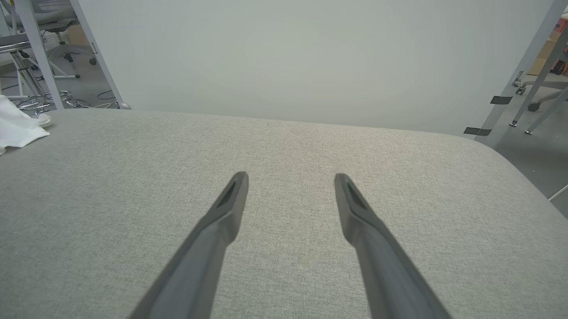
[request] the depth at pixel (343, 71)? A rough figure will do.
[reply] It's about 57 centimeters away.
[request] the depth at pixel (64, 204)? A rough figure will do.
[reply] It's about 26 centimeters away.
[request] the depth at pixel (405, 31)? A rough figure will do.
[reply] It's about 48 centimeters away.
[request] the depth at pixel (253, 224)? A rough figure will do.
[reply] It's about 24 centimeters away.
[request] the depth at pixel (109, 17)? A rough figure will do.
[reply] It's about 61 centimeters away.
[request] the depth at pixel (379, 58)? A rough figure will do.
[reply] It's about 53 centimeters away.
